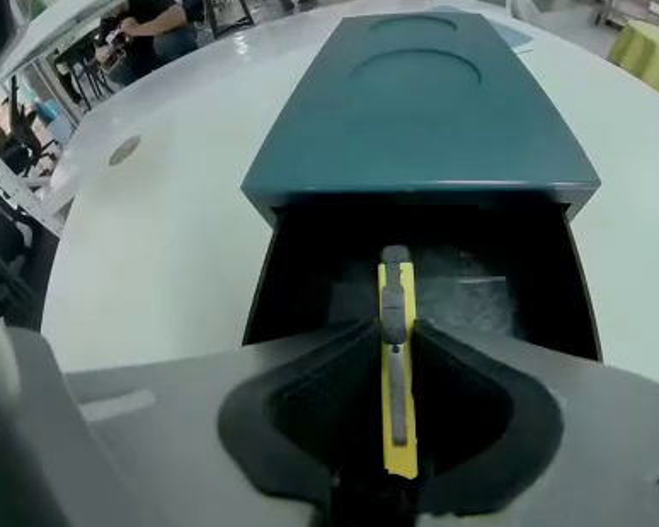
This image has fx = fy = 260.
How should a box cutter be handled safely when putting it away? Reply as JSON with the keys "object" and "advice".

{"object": "box cutter", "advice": "Retract the blade fully and hold it by the handle before putting it away."}

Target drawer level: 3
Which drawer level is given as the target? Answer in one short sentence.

The target drawer level is 3.

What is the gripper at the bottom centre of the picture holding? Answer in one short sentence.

It is holding a yellow and grey utility knife.

does the camera sit more than 9 inches from the point located at (424, 120)
(yes/no)

no

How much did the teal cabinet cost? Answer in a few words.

Can't tell from the photo.

Please identify which of the surface at (230, 261) and the surface at (300, 123) is nearest the camera.

surface at (300, 123)

